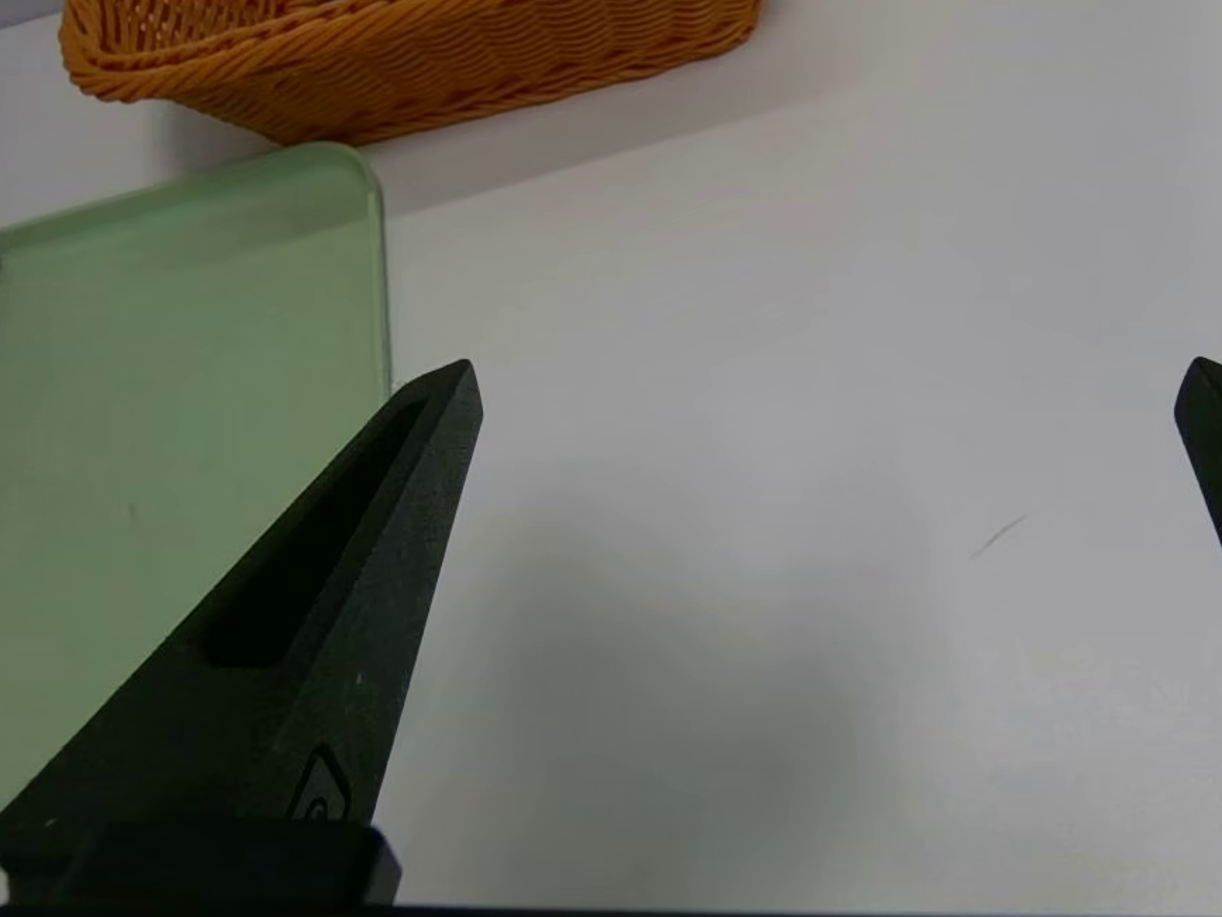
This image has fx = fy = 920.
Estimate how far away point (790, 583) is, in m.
0.300
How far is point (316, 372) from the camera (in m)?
0.361
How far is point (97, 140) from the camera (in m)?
0.442
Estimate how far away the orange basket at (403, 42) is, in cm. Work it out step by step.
Actual size ≈ 26.9 cm
Edge pixels: (58, 30), (753, 30)
Size in pixels = 753 - 58 = 695 px
Depth = focal length * actual size / size in pixels = 920 * 26.9 / 695 = 35.6 cm
